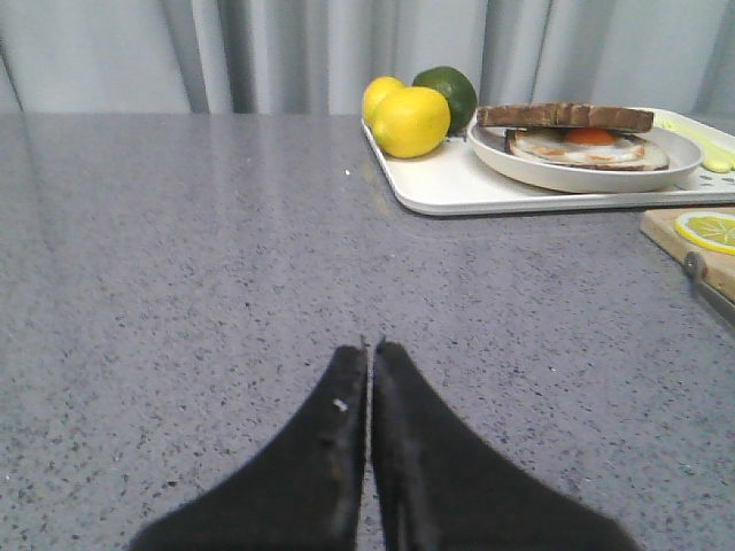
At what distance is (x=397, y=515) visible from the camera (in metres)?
0.078

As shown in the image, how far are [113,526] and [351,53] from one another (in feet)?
1.908

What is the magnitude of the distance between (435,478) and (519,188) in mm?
436

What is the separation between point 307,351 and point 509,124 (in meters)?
0.320

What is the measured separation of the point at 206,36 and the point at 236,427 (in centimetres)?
53.3

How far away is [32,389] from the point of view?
0.254 metres

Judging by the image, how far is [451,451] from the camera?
2.95 inches

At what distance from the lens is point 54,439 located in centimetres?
22.9

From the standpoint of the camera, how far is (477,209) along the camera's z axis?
42.2cm

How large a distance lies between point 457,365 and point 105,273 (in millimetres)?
219

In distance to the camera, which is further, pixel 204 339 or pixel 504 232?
pixel 504 232

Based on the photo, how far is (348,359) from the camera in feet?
0.356

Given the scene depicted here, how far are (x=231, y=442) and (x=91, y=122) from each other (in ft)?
1.721

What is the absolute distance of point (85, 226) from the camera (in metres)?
0.402

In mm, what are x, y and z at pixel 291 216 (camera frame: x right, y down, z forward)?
(-58, -25, 423)

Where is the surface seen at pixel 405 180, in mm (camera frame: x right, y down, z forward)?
(33, -60, 491)

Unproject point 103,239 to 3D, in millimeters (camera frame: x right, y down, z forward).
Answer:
(-180, -7, 386)

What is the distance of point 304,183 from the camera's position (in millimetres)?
485

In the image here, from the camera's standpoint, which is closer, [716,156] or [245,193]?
[245,193]

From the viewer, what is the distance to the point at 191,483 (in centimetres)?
21.0

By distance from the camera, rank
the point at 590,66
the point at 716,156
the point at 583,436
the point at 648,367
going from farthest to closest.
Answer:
the point at 590,66 → the point at 716,156 → the point at 648,367 → the point at 583,436

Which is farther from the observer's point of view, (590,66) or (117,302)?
(590,66)

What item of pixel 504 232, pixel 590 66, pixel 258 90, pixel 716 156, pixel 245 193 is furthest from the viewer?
pixel 590 66
